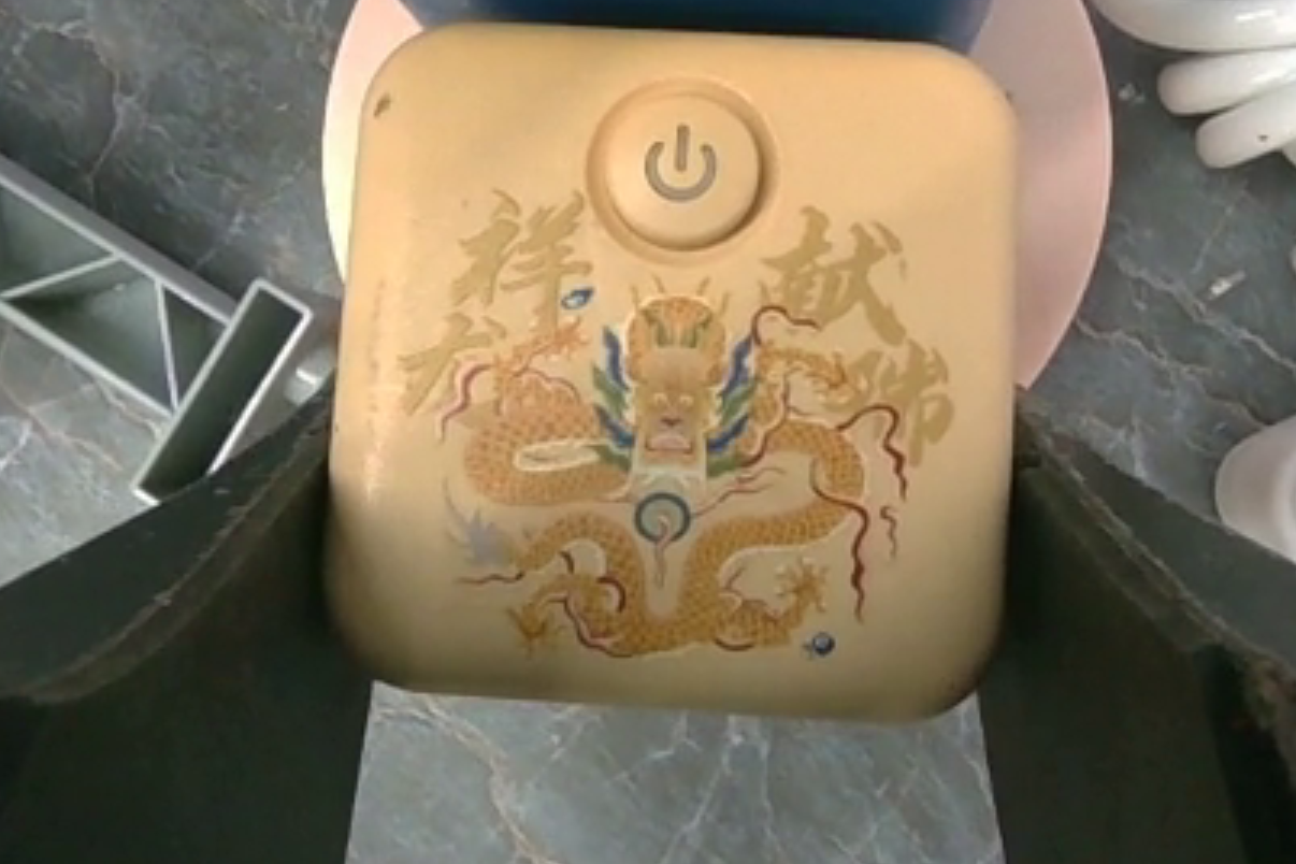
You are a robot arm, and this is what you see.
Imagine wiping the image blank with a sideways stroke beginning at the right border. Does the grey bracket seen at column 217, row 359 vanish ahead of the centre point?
No.

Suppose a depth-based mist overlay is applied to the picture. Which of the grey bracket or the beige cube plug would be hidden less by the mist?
The beige cube plug.

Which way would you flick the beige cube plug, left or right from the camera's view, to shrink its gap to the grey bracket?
Left.

